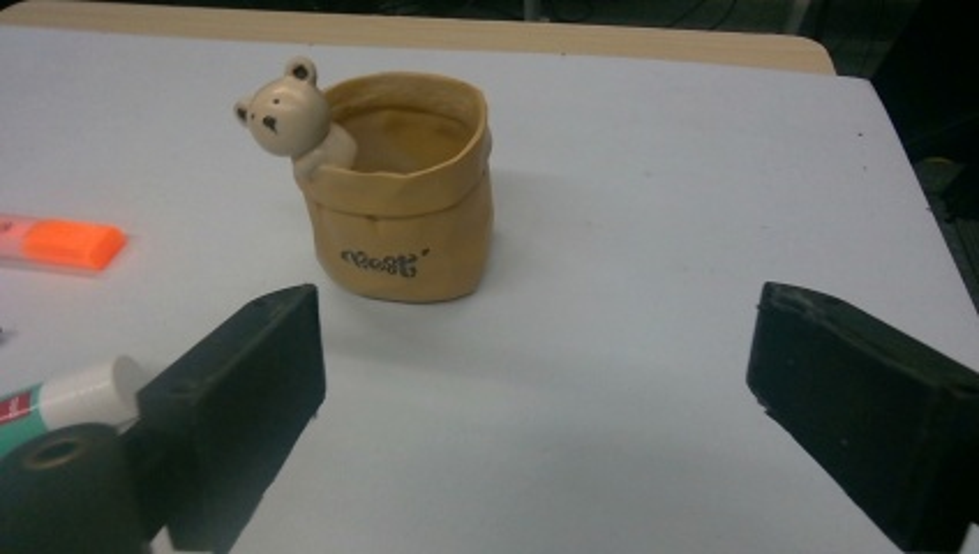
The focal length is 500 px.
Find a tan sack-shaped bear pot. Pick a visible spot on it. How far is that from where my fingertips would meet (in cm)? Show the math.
Where the fingertips would meet: pixel (528, 305), depth: about 11.2 cm
Tan sack-shaped bear pot: pixel (398, 190), depth: about 17.6 cm
Ahead = object depth - fingertip depth = 17.6 - 11.2 = 6.4 cm
Right of the fingertips: about -4.1 cm
Down from the fingertips: about -3.7 cm
Total distance = sqrt(ahead^2 + right^2 + down^2) = sqrt(6.4^2 + (-4.1)^2 + (-3.7)^2) = 8.5 cm
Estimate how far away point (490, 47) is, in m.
0.413
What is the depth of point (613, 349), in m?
0.209
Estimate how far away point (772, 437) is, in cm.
18.3
